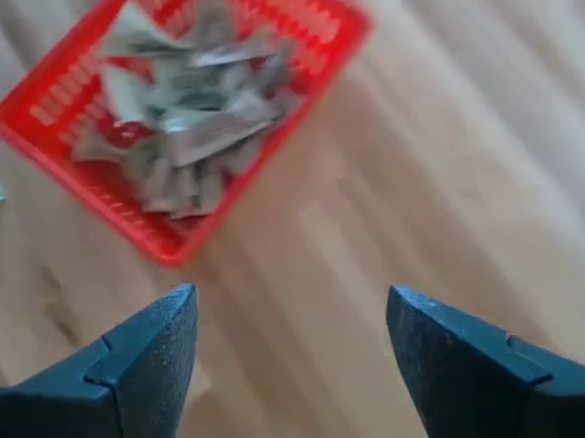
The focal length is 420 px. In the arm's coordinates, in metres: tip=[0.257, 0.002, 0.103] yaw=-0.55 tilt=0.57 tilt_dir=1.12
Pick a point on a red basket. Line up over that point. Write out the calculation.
Red basket: pixel (43, 113)
Going straight down, the gripper lands at: (293, 310)
Error right in the image ≈ -0.124 m
Error up in the image ≈ 0.095 m
Image right, in the arm's axes = (cos(yaw), sin(yaw)) = (cos(-0.55), sin(-0.55)) = (0.853, -0.523)
Image up, in the arm's axes = (-sin(yaw), cos(yaw)) = (0.523, 0.853)
Move = error right * image right + error up * image up = -0.124 * (0.853, -0.523) + 0.095 * (0.523, 0.853) = (-0.056, 0.146) m
Target = tip + move = (0.257, 0.002) + (-0.056, 0.146) = (0.201, 0.148) m
Distance to move = sqrt((-0.056)^2 + 0.146^2) = 0.156 m
Already lined up (within 0.02 m)? 0.156 >= 0.02, so no
